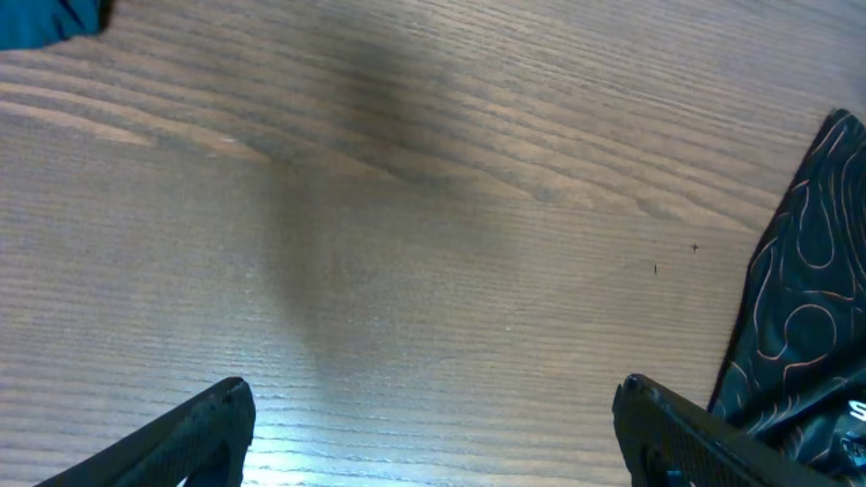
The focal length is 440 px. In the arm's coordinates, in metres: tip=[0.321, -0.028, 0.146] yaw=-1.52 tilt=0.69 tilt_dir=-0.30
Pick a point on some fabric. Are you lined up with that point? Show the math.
Fabric: at (789, 394)
Where the gripper would land if it went straight down: (358, 353)
Error right in the picture ~ 0.300 m
Error up in the picture ~ -0.031 m
Picture right, in the arm's axes = (cos(yaw), sin(yaw)) = (cos(-1.52), sin(-1.52)) = (0.051, -0.999)
Picture up, in the arm's axes = (-sin(yaw), cos(yaw)) = (0.999, 0.051)
Move = error right * picture right + error up * picture up = 0.300 * (0.051, -0.999) + (-0.031) * (0.999, 0.051) = (-0.016, -0.301) m
New position = tip + move = (0.321, -0.028) + (-0.016, -0.301) = (0.305, -0.329) m
Length of the move = sqrt((-0.016)**2 + (-0.301)**2) = 0.301 m
Lined up (within 0.02 m)? 0.301 >= 0.02, so no
